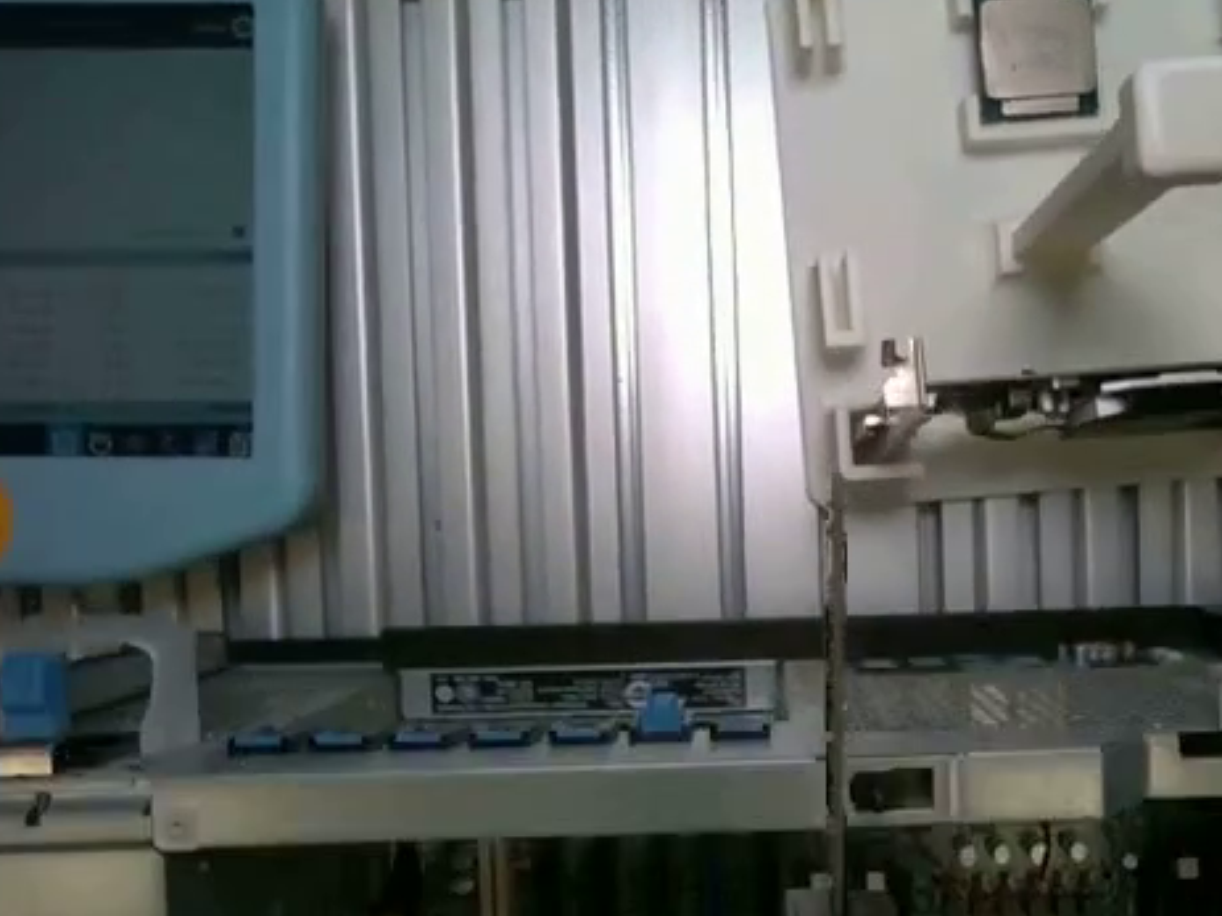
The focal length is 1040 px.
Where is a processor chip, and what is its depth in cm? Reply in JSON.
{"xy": [1035, 19], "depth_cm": 38.8}
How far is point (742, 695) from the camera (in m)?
0.395
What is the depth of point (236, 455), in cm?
37.3
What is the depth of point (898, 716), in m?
0.288
